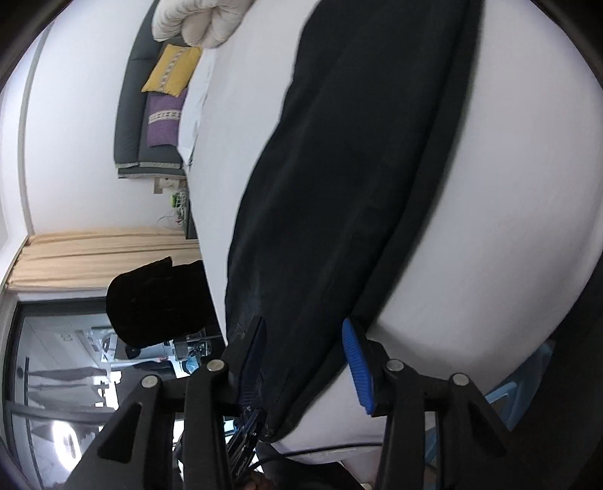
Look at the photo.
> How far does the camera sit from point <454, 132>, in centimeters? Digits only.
9
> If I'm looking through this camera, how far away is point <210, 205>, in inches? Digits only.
25
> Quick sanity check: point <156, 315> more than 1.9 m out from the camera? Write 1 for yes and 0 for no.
0
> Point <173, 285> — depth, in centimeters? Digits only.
132
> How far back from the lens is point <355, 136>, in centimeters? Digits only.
15
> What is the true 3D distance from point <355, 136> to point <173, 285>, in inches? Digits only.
58
